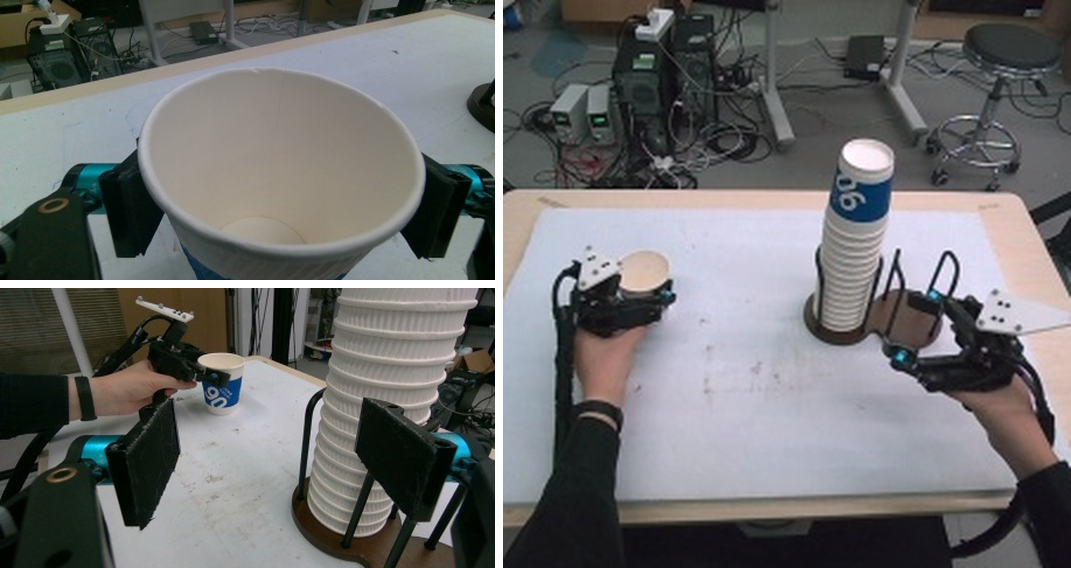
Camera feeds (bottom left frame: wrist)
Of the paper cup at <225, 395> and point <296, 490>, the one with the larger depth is the paper cup at <225, 395>.
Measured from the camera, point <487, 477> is 6 centimeters away.
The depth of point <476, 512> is 6 centimeters.
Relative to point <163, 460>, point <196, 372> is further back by 29 centimeters.
